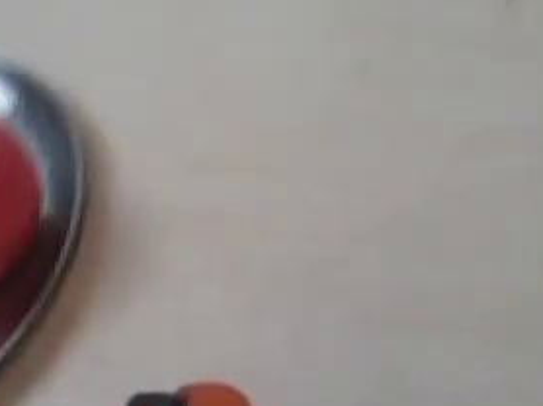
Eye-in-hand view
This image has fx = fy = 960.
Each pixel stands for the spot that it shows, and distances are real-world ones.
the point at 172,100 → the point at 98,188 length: 2.6 inches
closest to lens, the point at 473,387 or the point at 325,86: the point at 473,387
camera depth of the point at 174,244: 18.4 inches
